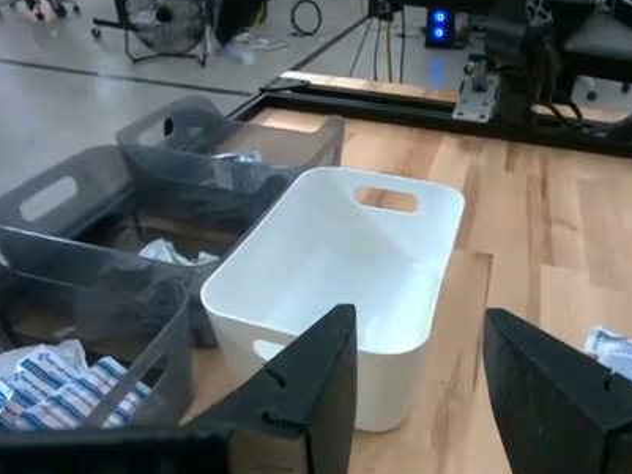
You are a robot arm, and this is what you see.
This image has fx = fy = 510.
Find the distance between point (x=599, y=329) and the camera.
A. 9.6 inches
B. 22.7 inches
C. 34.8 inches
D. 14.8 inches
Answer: D
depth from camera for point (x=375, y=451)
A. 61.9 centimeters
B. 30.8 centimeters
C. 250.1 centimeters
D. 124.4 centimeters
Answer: B
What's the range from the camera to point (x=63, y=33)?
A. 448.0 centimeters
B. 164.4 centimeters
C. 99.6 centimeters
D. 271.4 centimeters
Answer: A
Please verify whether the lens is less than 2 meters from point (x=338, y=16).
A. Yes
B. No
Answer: B
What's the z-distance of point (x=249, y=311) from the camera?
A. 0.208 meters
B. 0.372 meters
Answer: B
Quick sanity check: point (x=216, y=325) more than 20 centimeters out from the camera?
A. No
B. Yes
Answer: B
